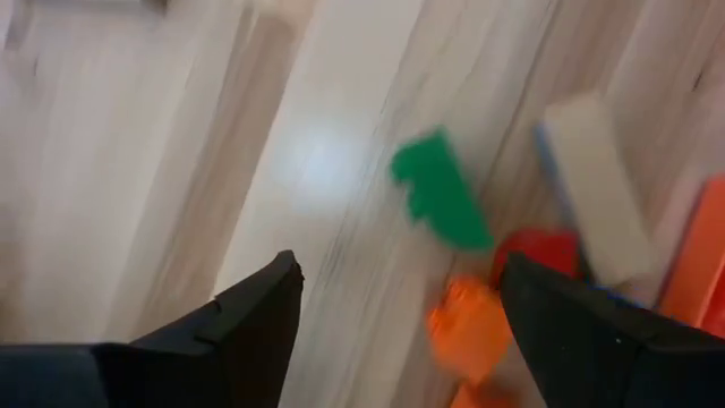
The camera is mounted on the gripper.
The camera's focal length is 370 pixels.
Is the gripper pointing at the small orange block at <469, 330> tightly enough, meaning within 3 centimetres?
A) No
B) Yes
Answer: A
How much reach is still needed along the approach axis to get level with the small orange block at <469, 330>?
A) 2.5 centimetres
B) 4.3 centimetres
C) 1.4 centimetres
Answer: C
